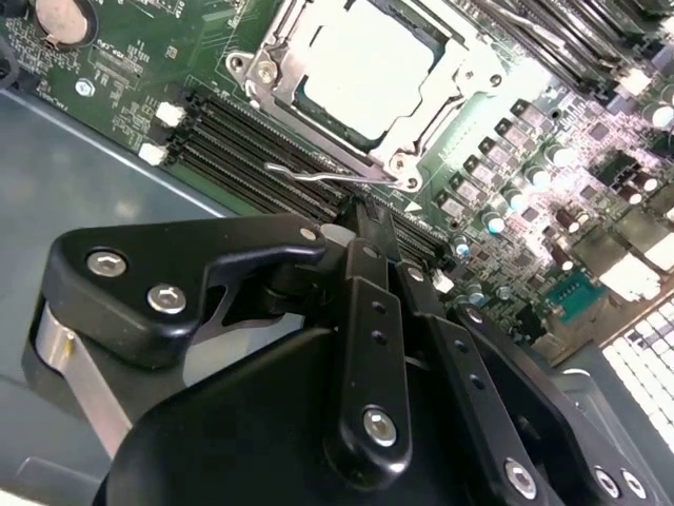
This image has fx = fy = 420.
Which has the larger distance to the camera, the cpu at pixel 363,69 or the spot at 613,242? the spot at 613,242
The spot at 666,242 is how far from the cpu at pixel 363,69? 15 cm
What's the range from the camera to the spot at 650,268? 19 cm
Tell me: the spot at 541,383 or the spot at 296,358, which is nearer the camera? the spot at 296,358
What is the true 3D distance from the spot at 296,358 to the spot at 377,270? 4 cm
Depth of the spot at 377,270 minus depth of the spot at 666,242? -7 cm
